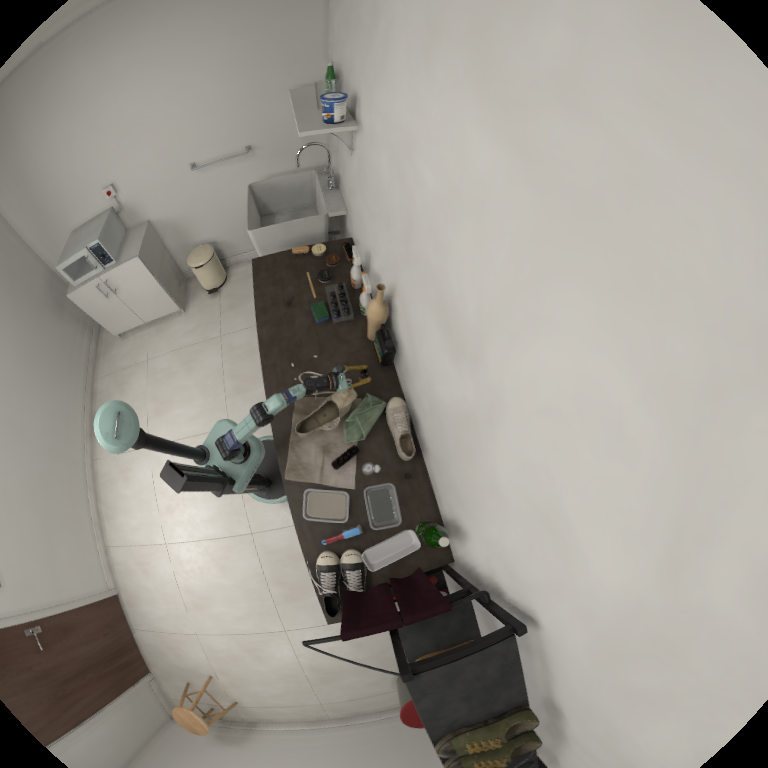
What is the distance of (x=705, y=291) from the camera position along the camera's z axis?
0.444 feet

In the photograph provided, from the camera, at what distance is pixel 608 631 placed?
0.864 ft

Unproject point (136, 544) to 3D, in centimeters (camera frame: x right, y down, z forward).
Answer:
(-192.1, 124.6, 152.0)

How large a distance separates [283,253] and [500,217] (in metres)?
1.445

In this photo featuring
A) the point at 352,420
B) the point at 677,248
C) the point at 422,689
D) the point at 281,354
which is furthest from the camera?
the point at 281,354

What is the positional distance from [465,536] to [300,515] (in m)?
0.653

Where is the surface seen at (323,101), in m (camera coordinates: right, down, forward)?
(-0.232, -1.084, 0.769)

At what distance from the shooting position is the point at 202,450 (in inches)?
43.08

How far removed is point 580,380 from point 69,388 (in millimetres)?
3162

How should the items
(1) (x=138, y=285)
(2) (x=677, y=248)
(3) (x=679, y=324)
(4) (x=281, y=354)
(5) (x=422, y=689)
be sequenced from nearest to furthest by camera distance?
(2) (x=677, y=248) < (3) (x=679, y=324) < (5) (x=422, y=689) < (4) (x=281, y=354) < (1) (x=138, y=285)

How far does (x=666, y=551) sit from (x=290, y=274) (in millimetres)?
1713

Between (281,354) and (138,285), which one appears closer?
(281,354)

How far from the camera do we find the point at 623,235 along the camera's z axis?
0.668 feet

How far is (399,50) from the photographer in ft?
1.315

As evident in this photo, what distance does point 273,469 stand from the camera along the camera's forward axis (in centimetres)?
167.1

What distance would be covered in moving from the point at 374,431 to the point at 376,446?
0.064 metres

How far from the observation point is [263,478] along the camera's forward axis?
5.218ft

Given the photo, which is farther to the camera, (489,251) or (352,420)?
(352,420)

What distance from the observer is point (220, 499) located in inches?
68.74

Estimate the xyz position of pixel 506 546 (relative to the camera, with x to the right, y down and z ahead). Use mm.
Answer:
(299, 397, 615)

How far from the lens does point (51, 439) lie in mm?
1221

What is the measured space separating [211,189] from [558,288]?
7.587 ft

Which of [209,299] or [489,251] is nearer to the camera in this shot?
[489,251]
